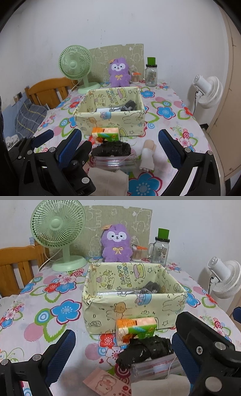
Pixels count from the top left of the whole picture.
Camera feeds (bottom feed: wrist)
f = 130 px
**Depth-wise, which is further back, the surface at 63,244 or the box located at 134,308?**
The surface at 63,244.

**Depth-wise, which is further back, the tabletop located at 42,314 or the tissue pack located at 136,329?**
The tabletop.

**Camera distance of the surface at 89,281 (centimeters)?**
25.5 centimeters.

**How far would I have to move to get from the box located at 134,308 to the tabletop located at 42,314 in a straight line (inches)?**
9.5 inches.

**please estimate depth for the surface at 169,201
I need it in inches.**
20.4 inches.

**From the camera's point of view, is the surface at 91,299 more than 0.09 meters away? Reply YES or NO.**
YES.

